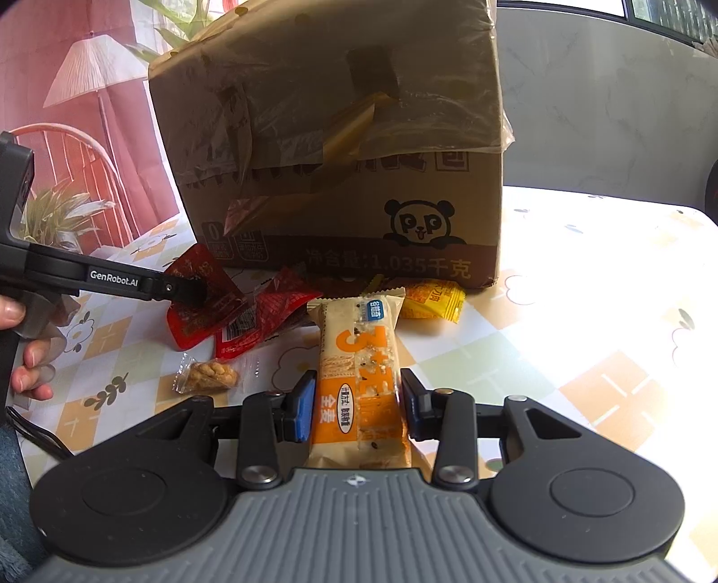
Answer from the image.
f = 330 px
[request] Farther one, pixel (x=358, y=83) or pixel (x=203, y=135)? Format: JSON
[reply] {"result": "pixel (x=203, y=135)"}
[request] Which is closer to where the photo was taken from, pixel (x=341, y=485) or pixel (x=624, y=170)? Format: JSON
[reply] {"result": "pixel (x=341, y=485)"}
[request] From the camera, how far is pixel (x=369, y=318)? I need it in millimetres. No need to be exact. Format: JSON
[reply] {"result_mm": 154}
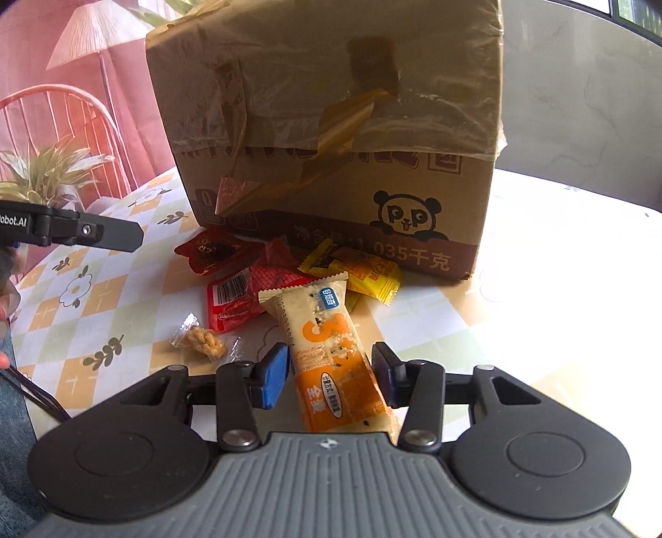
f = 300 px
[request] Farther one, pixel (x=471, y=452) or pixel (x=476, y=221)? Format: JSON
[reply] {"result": "pixel (x=476, y=221)"}
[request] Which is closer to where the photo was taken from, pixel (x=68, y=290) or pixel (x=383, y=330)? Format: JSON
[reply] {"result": "pixel (x=383, y=330)"}
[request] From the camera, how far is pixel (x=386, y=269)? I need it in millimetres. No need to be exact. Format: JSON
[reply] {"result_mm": 226}
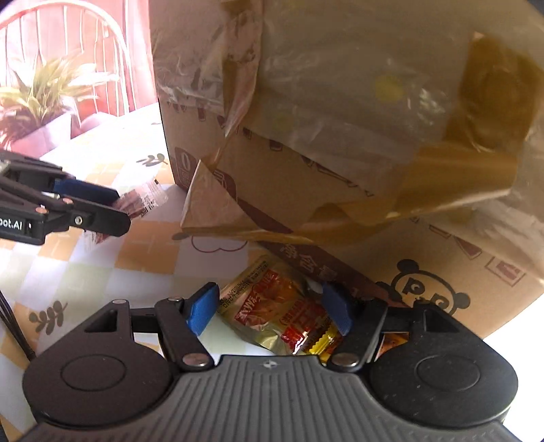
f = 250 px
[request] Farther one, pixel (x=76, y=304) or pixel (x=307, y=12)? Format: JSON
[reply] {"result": "pixel (x=76, y=304)"}
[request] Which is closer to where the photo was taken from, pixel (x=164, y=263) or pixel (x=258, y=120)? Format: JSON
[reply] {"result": "pixel (x=258, y=120)"}
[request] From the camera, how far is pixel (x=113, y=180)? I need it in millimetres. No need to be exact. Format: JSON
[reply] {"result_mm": 258}
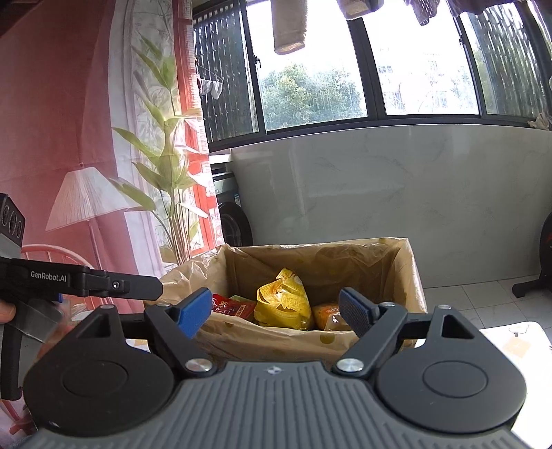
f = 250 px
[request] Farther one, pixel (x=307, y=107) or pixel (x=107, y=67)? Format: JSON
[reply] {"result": "pixel (x=307, y=107)"}
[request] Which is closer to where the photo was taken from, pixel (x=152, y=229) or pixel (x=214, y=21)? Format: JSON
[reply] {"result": "pixel (x=152, y=229)"}
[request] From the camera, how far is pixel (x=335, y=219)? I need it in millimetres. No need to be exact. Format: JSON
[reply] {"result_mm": 1468}
